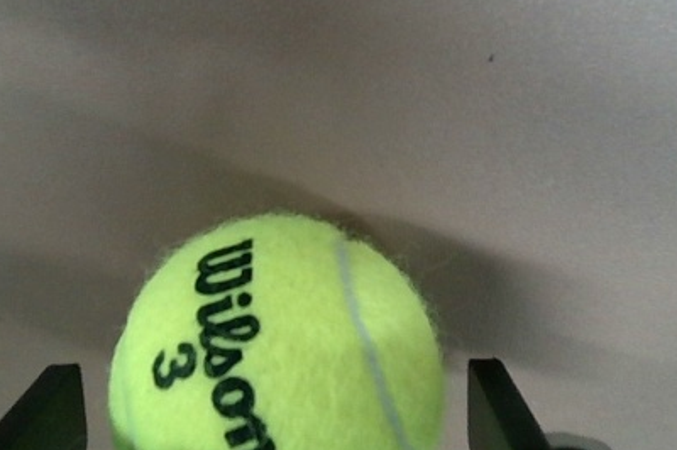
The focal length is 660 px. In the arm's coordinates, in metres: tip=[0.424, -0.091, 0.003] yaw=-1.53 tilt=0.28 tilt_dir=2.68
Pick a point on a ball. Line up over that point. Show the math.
Ball: pixel (276, 384)
Going straight down, the gripper lands at: (284, 362)
Error right in the picture ≈ 0.010 m
Error up in the picture ≈ 0.040 m, after correcting for the viewing angle (in raw pixels, the point is below the landing spot)
Picture right, in the arm's axes = (cos(yaw), sin(yaw)) = (cos(-1.53), sin(-1.53)) = (0.041, -0.999)
Picture up, in the arm's axes = (-sin(yaw), cos(yaw)) = (0.999, 0.041)
Move = error right × picture right + error up × picture up = 0.010 × (0.041, -0.999) + 0.040 × (0.999, 0.041) = (0.040, -0.008) m
Goal = tip + move = (0.424, -0.091) + (0.040, -0.008) = (0.464, -0.099) m
Distance to move = √(0.040² + (-0.008)²) = 0.041 m
Lined up before moving (within 0.02 m)? 0.041 ≥ 0.02, so no
